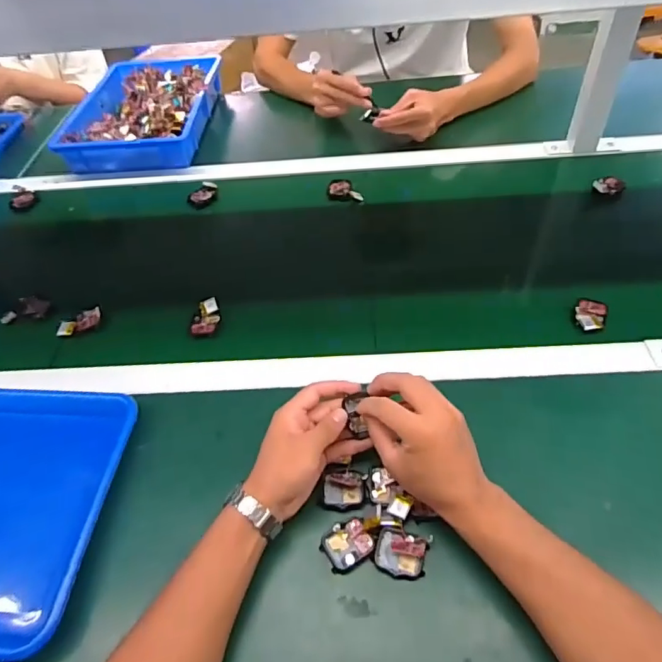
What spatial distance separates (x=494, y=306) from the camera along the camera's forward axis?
2.048ft

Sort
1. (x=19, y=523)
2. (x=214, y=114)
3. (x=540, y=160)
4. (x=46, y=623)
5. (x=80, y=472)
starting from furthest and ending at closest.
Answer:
1. (x=214, y=114)
2. (x=540, y=160)
3. (x=80, y=472)
4. (x=19, y=523)
5. (x=46, y=623)

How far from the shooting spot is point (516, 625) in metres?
0.419

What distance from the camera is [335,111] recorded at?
2.860ft

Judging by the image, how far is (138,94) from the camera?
94.0cm

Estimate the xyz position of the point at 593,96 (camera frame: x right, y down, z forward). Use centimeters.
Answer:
(40.3, -35.9, 74.5)

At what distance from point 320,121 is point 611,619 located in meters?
0.871

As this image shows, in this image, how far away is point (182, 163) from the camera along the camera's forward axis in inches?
33.56

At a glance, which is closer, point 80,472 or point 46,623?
point 46,623

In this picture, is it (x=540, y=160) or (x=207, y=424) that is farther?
(x=540, y=160)

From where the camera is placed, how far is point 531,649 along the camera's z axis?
408 mm

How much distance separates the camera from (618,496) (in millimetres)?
508

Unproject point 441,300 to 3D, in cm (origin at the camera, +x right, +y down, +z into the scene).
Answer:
(14.3, -4.0, 64.1)

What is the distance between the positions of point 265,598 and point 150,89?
909 millimetres

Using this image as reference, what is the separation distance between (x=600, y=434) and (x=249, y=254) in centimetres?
57.3

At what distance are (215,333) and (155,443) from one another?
15.4cm

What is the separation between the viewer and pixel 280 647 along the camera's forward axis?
42.2 centimetres

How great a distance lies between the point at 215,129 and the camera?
1.001m

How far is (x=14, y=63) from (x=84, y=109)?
0.261 m

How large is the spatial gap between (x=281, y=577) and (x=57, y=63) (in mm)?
1181

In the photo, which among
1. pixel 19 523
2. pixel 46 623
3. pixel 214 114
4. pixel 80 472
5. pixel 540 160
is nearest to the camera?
pixel 46 623

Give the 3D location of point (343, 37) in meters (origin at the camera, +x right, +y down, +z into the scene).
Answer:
(0.026, -0.612, 1.023)

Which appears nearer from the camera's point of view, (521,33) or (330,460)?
(330,460)
